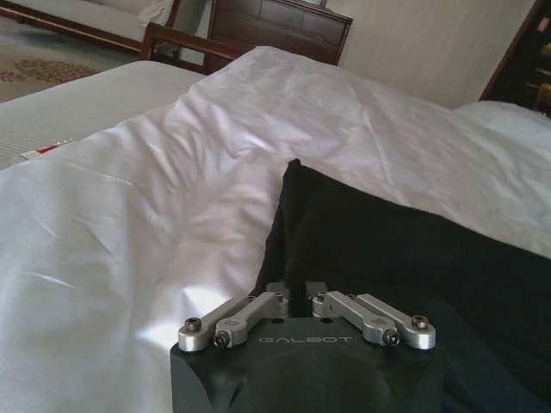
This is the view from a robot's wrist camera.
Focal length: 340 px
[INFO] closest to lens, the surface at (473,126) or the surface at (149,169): surface at (149,169)
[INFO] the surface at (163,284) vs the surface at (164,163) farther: surface at (164,163)
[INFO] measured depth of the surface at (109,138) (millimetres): 368
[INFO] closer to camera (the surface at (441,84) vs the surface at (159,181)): surface at (159,181)
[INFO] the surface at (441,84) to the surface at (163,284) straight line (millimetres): 3801
